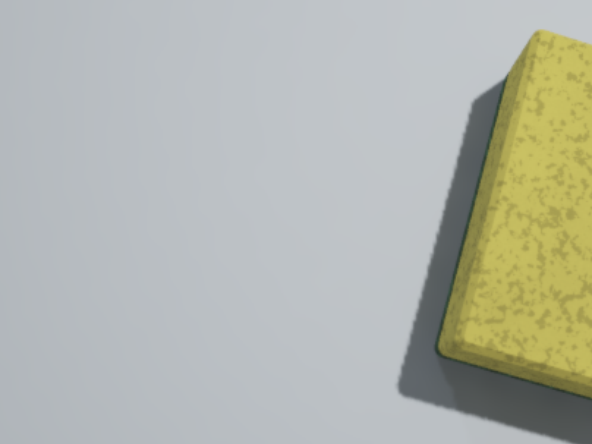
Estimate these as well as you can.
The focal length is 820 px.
So how far away from us is the sponge at x=588, y=224 in this picture (millimetres)? Reply in plain English. Looks like 217 millimeters.
How far back is pixel x=279, y=285 relative to pixel x=579, y=280, as seen by the camera (millimetres)? Reply in plain English. by 34 millimeters
How far does the camera sit from pixel x=570, y=161 (millimetres)? Reply in plain English. Looks like 221 millimeters.
Length of the straight line joining the sponge at x=588, y=224 and pixel x=570, y=161 (millimetres)? Reply in plain English. Around 18 millimeters.
